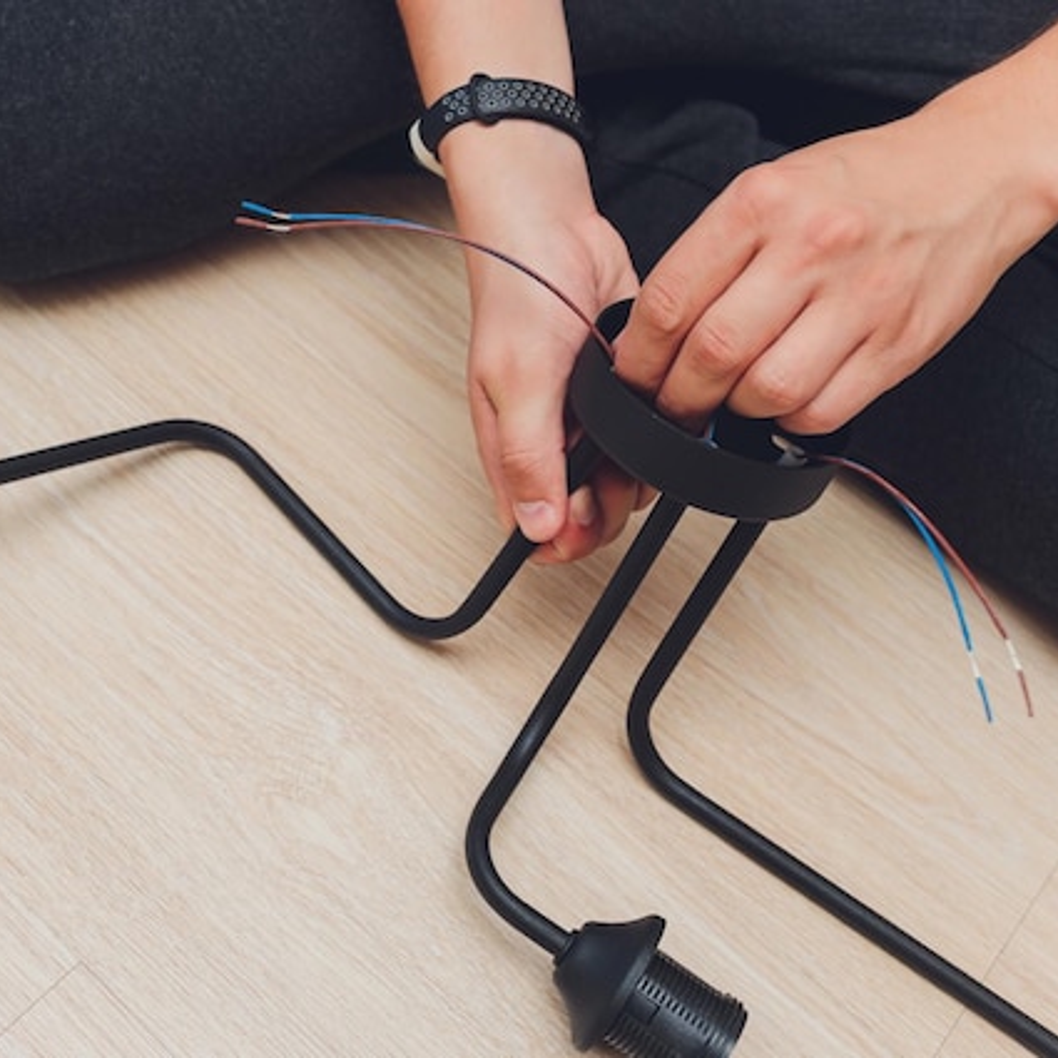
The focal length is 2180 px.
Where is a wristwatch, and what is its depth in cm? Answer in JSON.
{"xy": [494, 110], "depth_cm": 80.5}
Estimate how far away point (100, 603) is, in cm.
81.6
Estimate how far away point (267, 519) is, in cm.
84.8
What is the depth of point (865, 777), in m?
0.828
